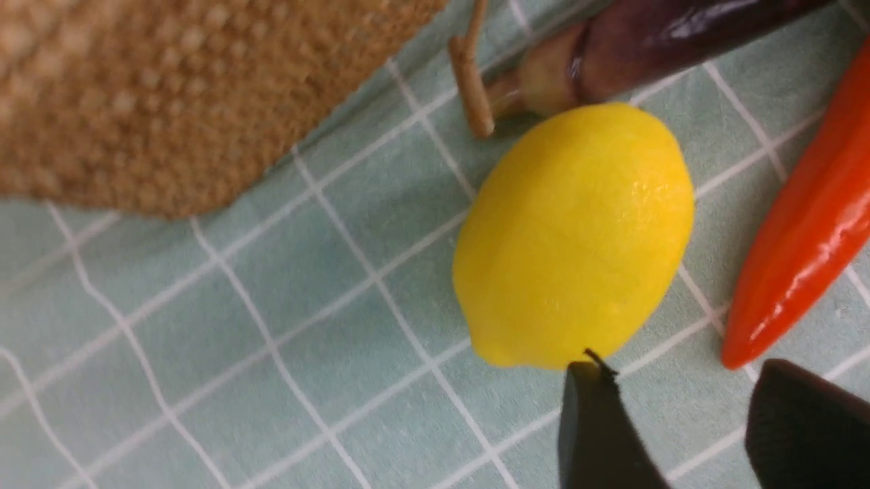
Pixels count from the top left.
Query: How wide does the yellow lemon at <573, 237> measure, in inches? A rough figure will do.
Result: 2 in
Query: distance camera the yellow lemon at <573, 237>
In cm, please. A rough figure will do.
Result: 16 cm
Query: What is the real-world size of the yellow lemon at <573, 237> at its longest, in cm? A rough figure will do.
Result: 8 cm
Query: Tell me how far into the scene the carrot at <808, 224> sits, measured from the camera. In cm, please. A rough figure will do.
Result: 20 cm
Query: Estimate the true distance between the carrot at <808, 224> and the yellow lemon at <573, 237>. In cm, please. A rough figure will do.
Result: 9 cm
